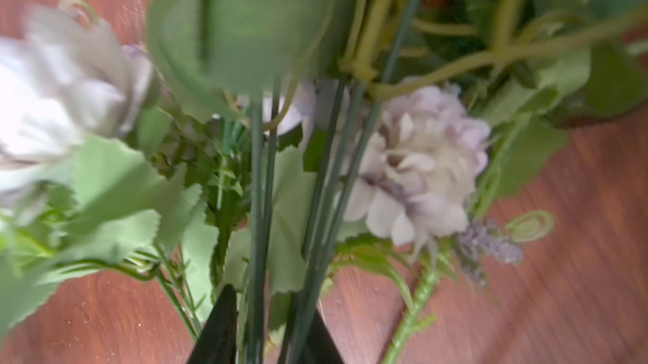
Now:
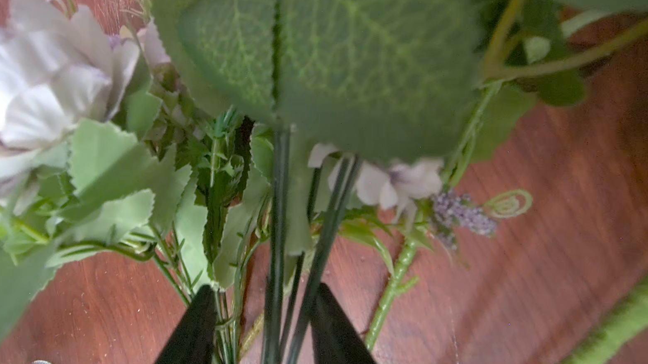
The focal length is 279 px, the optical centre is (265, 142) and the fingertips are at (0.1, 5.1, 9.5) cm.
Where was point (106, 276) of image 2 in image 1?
[109, 287]
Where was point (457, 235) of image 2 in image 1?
[484, 268]
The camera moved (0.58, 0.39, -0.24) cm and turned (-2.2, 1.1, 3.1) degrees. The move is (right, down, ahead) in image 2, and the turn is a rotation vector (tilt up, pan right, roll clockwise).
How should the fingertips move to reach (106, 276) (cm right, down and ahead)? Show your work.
In image 1: (109, 287)
Lens distortion: small
With the camera's turn undone = (109, 287) rotated by (2.2, -1.1, -3.1) degrees = (113, 283)
Parallax in x = 113 - 106 = 7 px, too small to triangulate
Depth by eye: about 22.8 cm
Right of the camera: about -12.9 cm
Down from the camera: about 10.3 cm
From the fingertips = (right, down, depth) - fingertips = (-12.9, 10.3, 22.8) - (0.1, 5.1, 9.5) = (-13.0, 5.2, 13.3) cm
Would closing now pinch that exact spot? no
